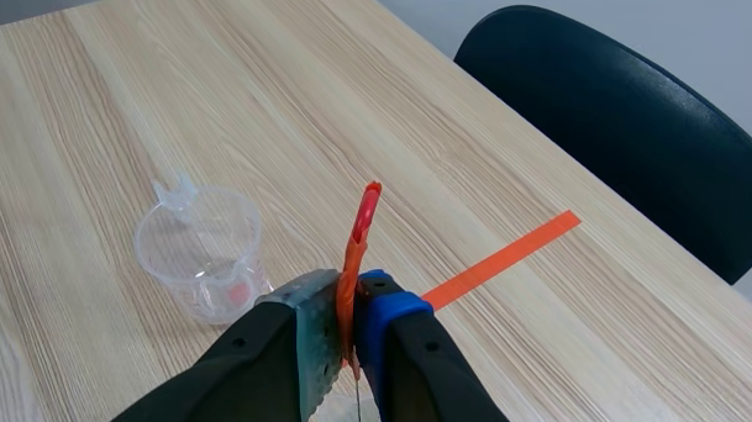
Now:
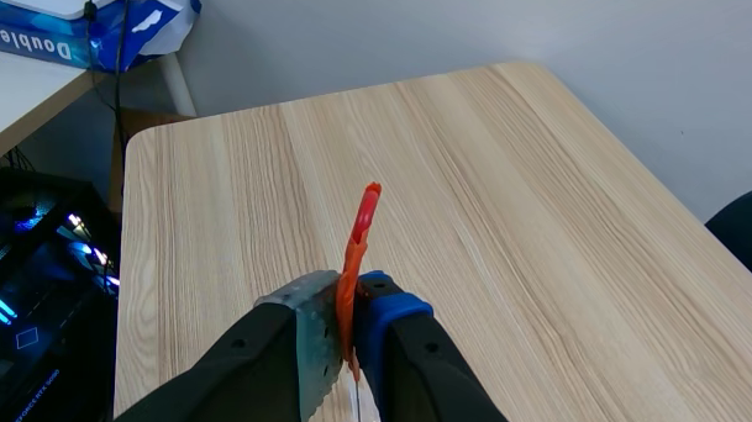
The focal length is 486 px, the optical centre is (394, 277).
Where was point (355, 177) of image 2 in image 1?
[152, 64]
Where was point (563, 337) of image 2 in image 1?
[345, 151]
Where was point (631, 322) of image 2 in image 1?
[397, 133]
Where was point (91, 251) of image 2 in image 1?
out of view
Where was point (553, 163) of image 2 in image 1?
[329, 30]
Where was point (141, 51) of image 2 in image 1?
out of view
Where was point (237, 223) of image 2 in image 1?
[43, 118]
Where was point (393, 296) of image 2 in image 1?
on the gripper
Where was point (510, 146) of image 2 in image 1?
[291, 21]
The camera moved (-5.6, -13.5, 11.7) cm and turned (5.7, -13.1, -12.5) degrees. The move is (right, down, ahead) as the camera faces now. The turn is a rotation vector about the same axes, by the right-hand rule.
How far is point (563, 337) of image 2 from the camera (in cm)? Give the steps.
In image 1: (345, 151)
Lens distortion: small
With the camera's turn undone = (345, 151) rotated by (-5.7, 13.1, 12.5) degrees = (479, 205)
Parallax in y = 205 - 337 = -132 px
Pixels from centre = 205 - 277 = -72 px
Depth = (focal length * move down - pixels from centre * move ahead) / parallax = (486 * (-13.5) - (-72) * 11.7) / (-132) = (-6561 - (-842.4)) / (-132) = -5718.6 / (-132) = 43.3 cm
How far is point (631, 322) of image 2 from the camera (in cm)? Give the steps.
In image 1: (397, 133)
Lens distortion: small
With the camera's turn undone = (397, 133) rotated by (-5.7, 13.1, 12.5) degrees = (535, 196)
Parallax in y = 196 - 322 = -126 px
Pixels from centre = 196 - 277 = -81 px
Depth = (focal length * move down - pixels from centre * move ahead) / parallax = (486 * (-13.5) - (-81) * 11.7) / (-126) = (-6561 - (-947.7)) / (-126) = -5613.3 / (-126) = 44.6 cm
